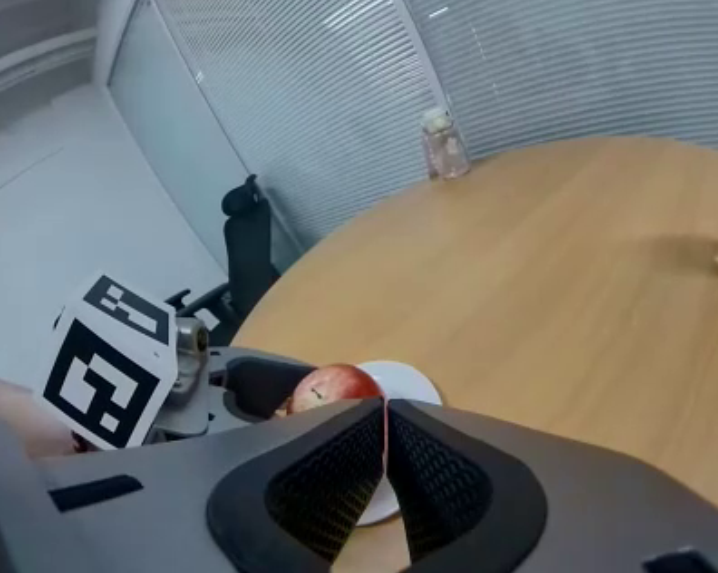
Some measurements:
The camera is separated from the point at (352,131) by 942 millimetres.
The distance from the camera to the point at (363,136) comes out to 939 millimetres.
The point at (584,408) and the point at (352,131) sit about 1057 millimetres from each other.
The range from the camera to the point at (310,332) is 406 millimetres.
